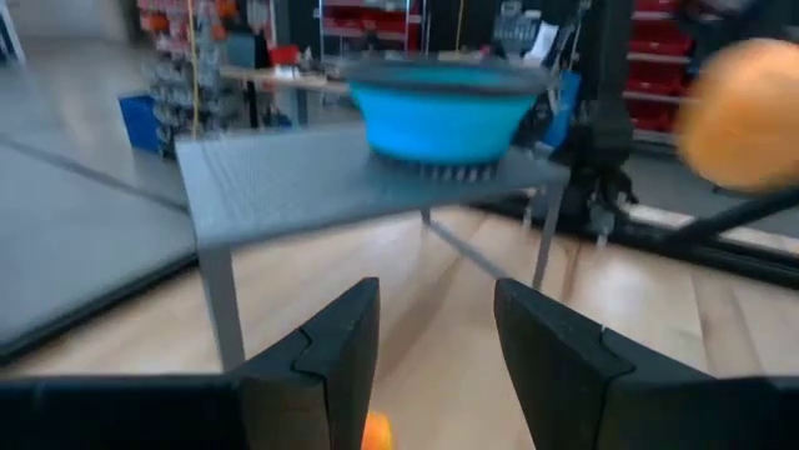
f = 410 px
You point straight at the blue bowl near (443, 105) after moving 2 cm right and 4 cm up.
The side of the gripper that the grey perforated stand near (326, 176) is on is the left.
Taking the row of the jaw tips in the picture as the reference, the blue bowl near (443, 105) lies above it.
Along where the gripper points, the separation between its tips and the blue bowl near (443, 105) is 24 cm.
